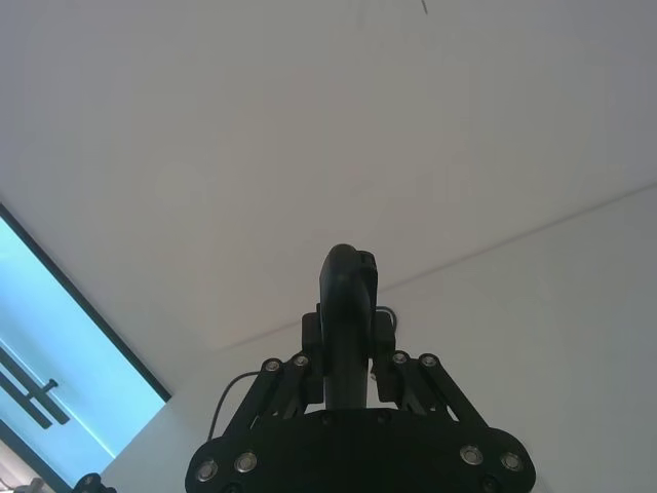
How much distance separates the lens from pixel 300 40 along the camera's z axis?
0.559 meters

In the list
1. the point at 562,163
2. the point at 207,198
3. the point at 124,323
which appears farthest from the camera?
the point at 124,323

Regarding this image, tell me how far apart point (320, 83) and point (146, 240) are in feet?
1.830

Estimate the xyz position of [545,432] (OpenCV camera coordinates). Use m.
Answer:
(0.143, 0.124, 0.266)

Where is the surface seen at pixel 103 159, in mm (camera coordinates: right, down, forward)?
(-467, -178, 822)

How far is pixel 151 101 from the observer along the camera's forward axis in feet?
2.314

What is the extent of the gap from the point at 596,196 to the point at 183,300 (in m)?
0.842

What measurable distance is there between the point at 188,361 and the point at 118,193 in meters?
0.485

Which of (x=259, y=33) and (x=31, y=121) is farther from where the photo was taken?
(x=31, y=121)

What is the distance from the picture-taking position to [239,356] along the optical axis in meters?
0.741

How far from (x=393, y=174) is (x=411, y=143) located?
0.053 m

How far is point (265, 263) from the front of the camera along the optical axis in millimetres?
789

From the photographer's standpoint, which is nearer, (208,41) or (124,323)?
(208,41)

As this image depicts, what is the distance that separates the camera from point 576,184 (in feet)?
1.680

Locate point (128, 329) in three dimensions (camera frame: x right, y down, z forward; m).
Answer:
(-0.566, 0.232, 1.125)

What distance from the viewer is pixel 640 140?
46.9 cm

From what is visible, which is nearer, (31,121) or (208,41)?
(208,41)

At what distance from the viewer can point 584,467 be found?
0.234 metres

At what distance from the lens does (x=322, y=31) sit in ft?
1.777

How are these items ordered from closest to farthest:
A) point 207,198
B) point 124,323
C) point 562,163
point 562,163 → point 207,198 → point 124,323

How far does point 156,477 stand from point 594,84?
0.728 metres

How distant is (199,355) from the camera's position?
1050 millimetres

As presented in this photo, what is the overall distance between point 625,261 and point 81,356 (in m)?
1.583
